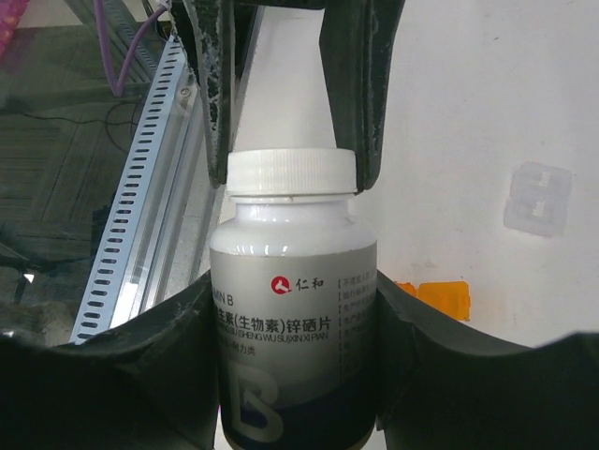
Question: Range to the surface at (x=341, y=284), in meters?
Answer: Approximately 0.093 m

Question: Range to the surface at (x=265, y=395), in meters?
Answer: Approximately 0.093 m

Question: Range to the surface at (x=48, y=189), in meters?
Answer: Approximately 0.421 m

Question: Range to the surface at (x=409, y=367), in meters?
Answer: Approximately 0.082 m

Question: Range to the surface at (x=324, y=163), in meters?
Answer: Approximately 0.094 m

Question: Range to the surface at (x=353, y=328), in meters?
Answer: Approximately 0.097 m

